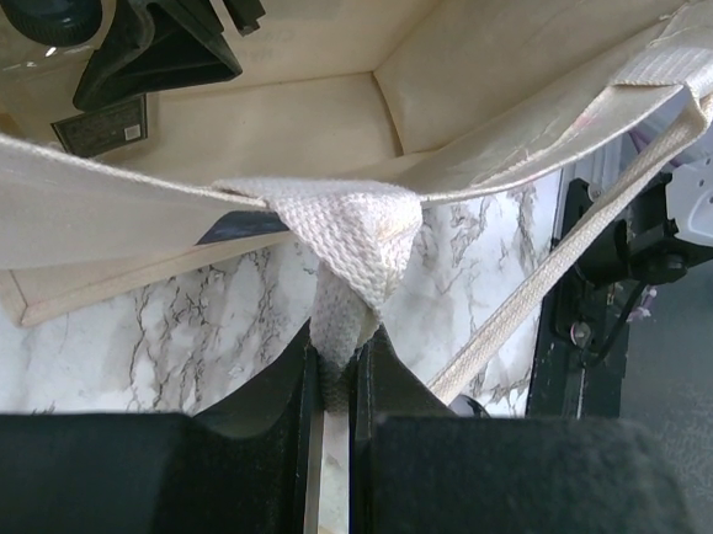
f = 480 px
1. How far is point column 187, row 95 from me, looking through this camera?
About 385 millimetres.
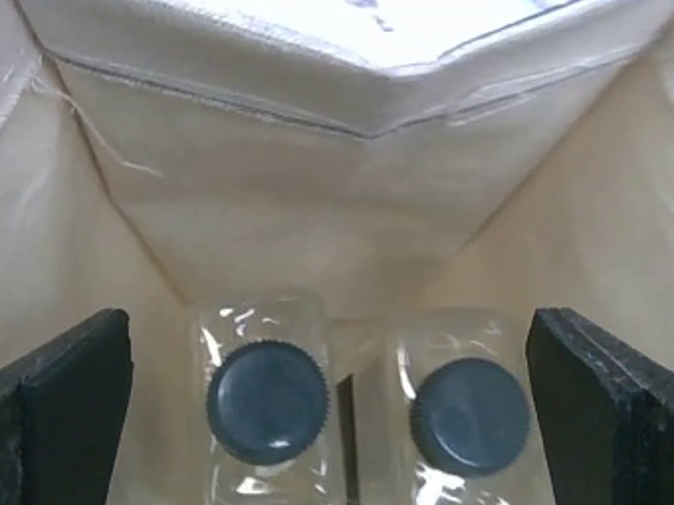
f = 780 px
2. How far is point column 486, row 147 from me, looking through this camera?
About 191 millimetres.
